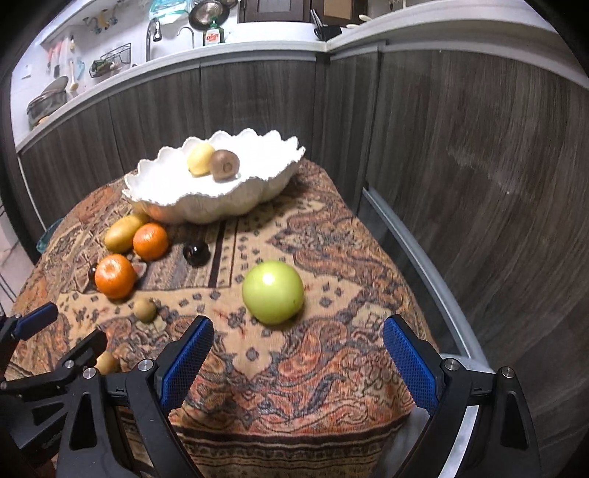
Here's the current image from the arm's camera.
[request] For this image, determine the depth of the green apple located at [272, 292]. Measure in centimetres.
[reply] 15.7
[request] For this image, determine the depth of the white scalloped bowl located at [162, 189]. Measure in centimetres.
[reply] 32.8
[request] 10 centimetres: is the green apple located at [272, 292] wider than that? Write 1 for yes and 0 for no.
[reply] 0
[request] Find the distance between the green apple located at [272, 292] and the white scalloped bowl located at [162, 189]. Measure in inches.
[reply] 12.0
